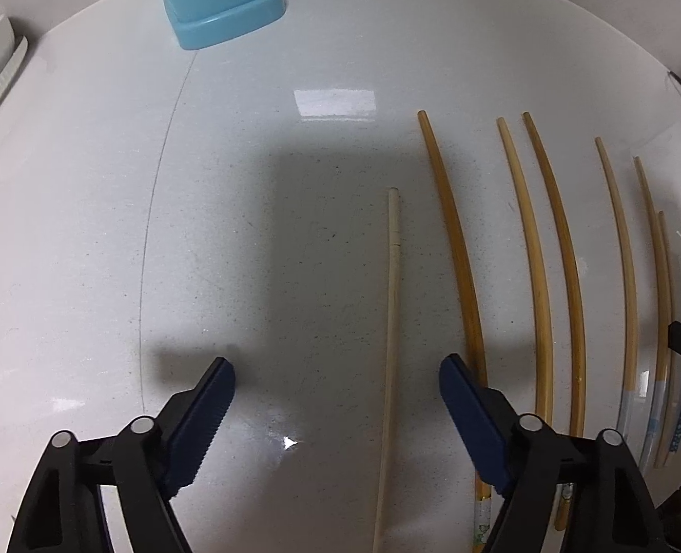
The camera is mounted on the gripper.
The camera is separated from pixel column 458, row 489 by 110 mm.
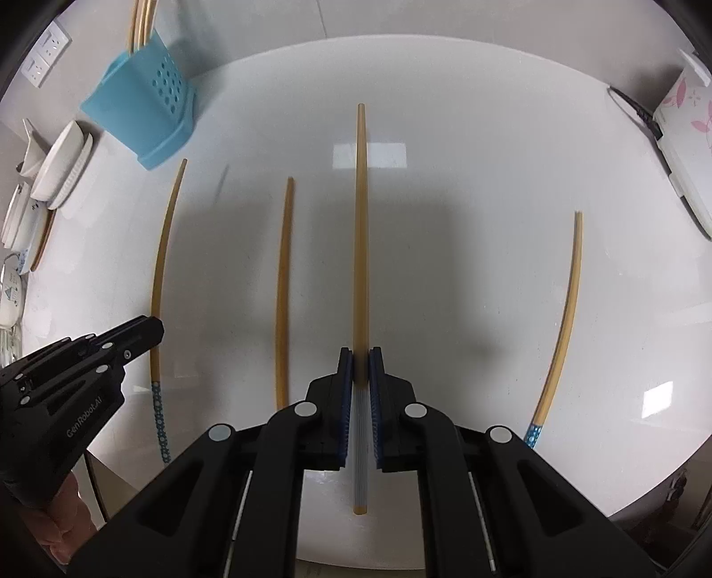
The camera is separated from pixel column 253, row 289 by 184 mm.
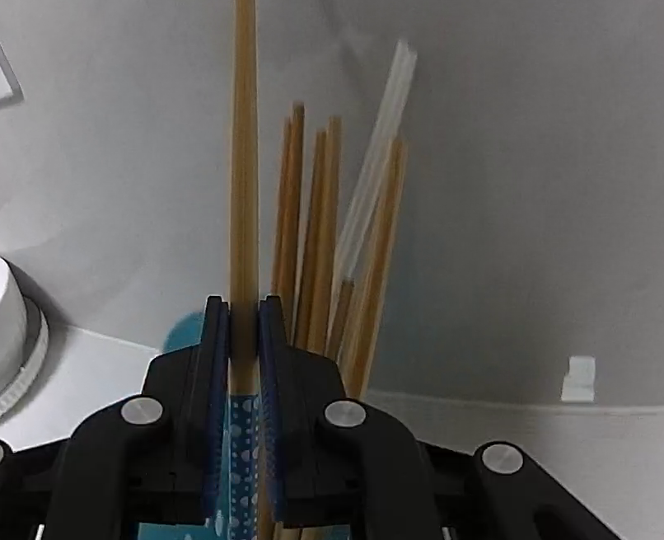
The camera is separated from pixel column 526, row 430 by 285 mm.
